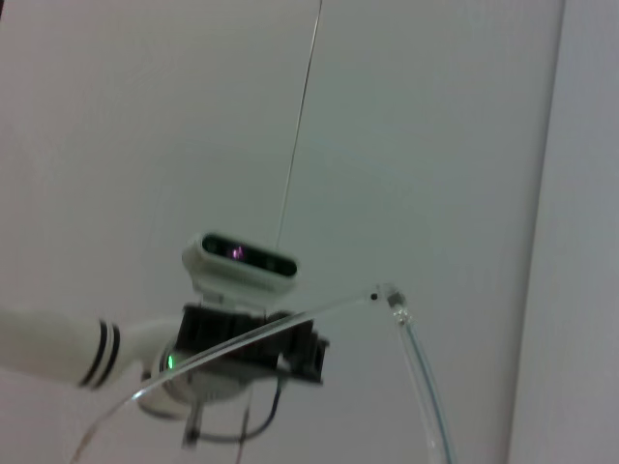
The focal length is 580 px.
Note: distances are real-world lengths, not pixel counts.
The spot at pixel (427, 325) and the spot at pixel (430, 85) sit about 35 cm from each other.
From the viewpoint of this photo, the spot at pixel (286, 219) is 81 cm away.
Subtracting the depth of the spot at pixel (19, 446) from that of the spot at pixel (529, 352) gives 11 cm.
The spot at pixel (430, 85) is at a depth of 85 cm.
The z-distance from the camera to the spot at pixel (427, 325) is 82 cm.
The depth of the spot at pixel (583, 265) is 73 cm.
